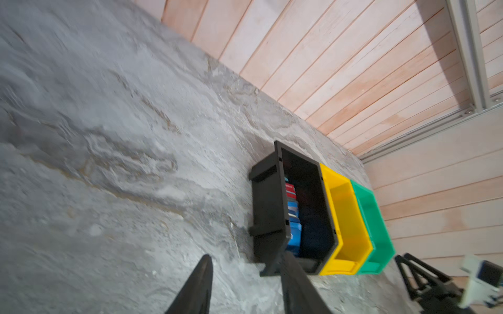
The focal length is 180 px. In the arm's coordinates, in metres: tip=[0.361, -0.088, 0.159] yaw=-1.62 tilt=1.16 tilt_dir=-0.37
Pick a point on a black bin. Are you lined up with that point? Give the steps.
Black bin: pixel (317, 214)
Going straight down, the gripper lands at: (166, 278)
Offset right in the image ≈ 0.224 m
Offset up in the image ≈ 0.092 m
Image right, in the arm's axes = (cos(yaw), sin(yaw)) = (cos(-1.62), sin(-1.62)) = (-0.049, -0.999)
Image up, in the arm's axes = (-sin(yaw), cos(yaw)) = (0.999, -0.049)
Move = offset right · image right + offset up · image up = 0.224 · (-0.049, -0.999) + 0.092 · (0.999, -0.049) = (0.081, -0.228) m
Goal = tip + move = (0.361, -0.088) + (0.081, -0.228) = (0.442, -0.316) m
Distance to move = √(0.081² + (-0.228)²) = 0.242 m
Lined up (within 0.02 m)? 0.242 ≥ 0.02, so no
